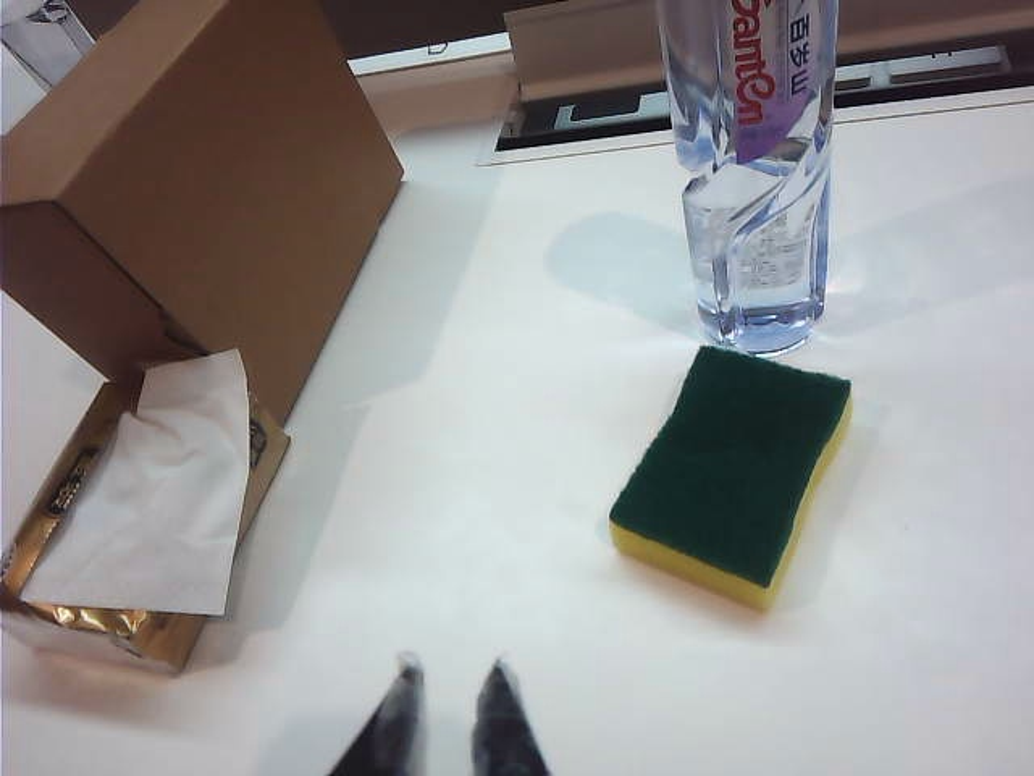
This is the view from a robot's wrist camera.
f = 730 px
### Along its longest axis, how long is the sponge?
10.5 cm

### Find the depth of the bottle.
28.2 cm

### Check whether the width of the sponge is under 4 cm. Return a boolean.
false

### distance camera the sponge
31.0 cm

